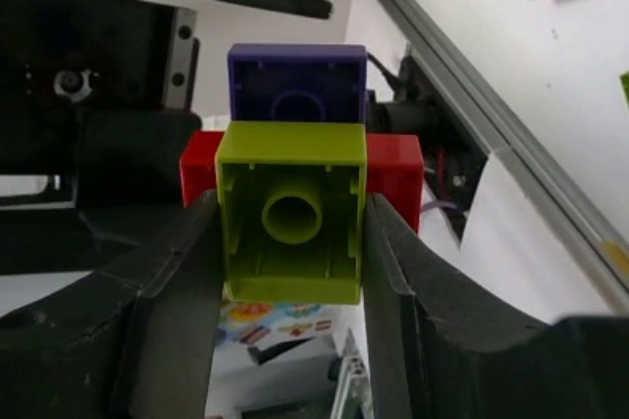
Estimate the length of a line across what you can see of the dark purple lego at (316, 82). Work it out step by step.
Physical span: about 3.1 cm
Edges: (229, 81), (364, 84)
Apparent span = sqrt((364 - 229)^2 + (84 - 81)^2) = 135 px
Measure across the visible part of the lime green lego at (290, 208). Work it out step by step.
Physical span: about 4.0 cm
Edges: (288, 300), (292, 122)
Apparent span = sqrt((292 - 288)^2 + (300 - 122)^2) = 178 px
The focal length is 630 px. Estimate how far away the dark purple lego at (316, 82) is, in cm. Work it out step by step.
Distance = focal length * physical span / apparent span = 630 * 3.1 / 135 = 14.5 cm
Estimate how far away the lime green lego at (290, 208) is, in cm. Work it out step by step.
Distance = focal length * physical span / apparent span = 630 * 4.0 / 178 = 14.2 cm
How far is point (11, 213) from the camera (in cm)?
21.2
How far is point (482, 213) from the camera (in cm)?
58.9
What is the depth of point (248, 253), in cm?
14.1
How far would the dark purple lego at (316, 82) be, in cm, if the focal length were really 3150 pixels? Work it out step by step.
Distance = focal length * physical span / apparent span = 3150 * 3.1 / 135 = 72.3 cm
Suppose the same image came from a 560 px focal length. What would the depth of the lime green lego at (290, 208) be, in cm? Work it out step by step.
Distance = focal length * physical span / apparent span = 560 * 4.0 / 178 = 12.6 cm
